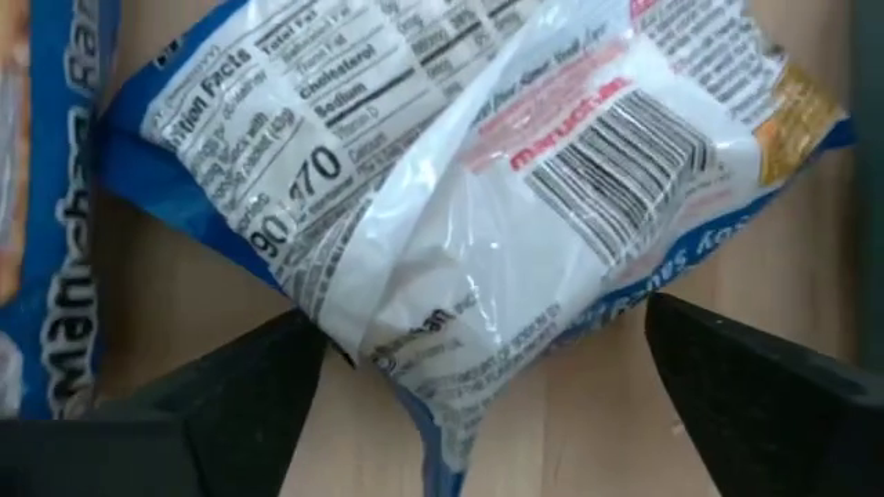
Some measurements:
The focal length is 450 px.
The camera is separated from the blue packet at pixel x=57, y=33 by 7.8 cm.
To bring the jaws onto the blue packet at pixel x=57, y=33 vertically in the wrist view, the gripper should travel 6.4 cm up.
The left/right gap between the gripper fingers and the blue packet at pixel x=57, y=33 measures 7.8 cm left.
